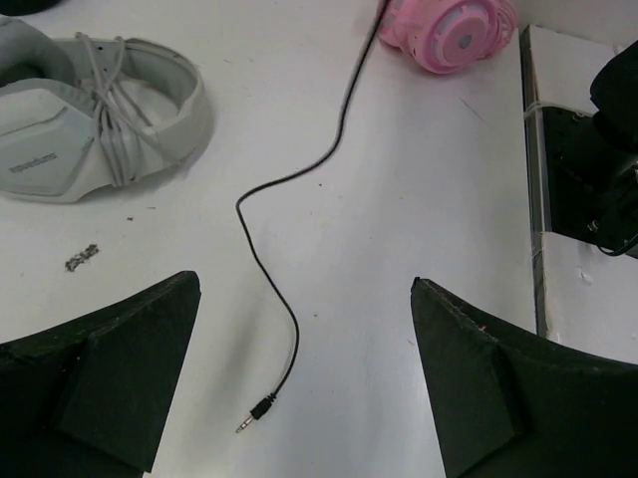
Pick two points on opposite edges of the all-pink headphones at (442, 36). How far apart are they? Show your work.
Actual size: about 16.1 cm
Edges: (380, 36), (511, 36)
Size in the image = 511 - 380 = 131 px
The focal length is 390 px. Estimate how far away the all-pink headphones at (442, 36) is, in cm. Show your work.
Depth = focal length * actual size / size in the image = 390 * 16.1 / 131 = 47.9 cm
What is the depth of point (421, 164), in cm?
42.1
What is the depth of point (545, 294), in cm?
35.3
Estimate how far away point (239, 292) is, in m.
0.319
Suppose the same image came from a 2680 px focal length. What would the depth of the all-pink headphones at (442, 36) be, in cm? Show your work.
Depth = focal length * actual size / size in the image = 2680 * 16.1 / 131 = 329.4 cm
